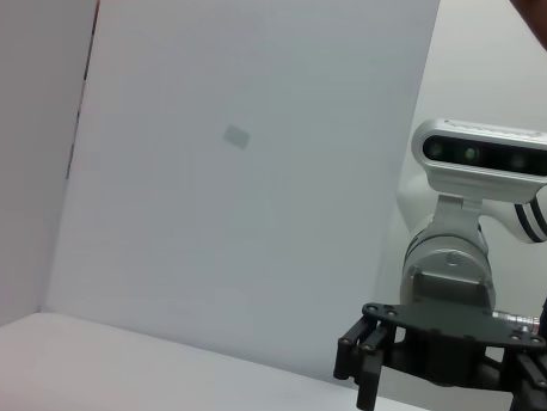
I need the actual distance from the surface at x=6, y=367 to the surface at x=176, y=109, not the on-screen one. Report lengths in cm.
36.1 cm.
How far does the camera sit from the surface at x=37, y=0? Report lengths in cm.
77.5 cm.
farther from camera: the surface at x=6, y=367 or the surface at x=96, y=54?
The surface at x=96, y=54.
Find the distance between the surface at x=176, y=109 and the camera. Report lengths in cm.
90.8 cm.
From this vantage point, how far off is the surface at x=155, y=98? Report lengths in cm.
91.2 cm.
How much distance separates the camera from the surface at x=60, y=213? Report lengths in cm.
93.5 cm.
Kindly provide the distance between the surface at x=343, y=237 and the surface at x=37, y=0. Report lengths in cm.
43.2 cm.
